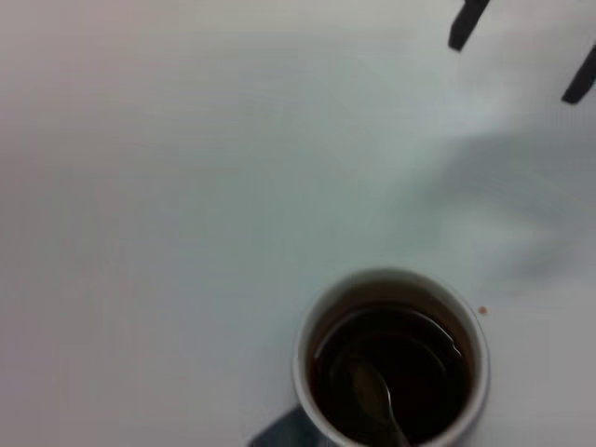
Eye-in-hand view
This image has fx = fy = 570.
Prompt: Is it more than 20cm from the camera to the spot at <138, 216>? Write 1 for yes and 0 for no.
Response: 1

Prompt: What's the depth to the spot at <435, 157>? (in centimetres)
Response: 35.2cm

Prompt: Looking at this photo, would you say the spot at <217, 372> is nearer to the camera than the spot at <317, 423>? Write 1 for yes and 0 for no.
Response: 0

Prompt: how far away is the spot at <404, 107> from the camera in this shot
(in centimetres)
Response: 36.8cm

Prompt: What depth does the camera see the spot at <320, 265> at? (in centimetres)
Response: 34.0cm

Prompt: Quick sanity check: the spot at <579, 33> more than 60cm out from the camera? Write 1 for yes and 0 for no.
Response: 0

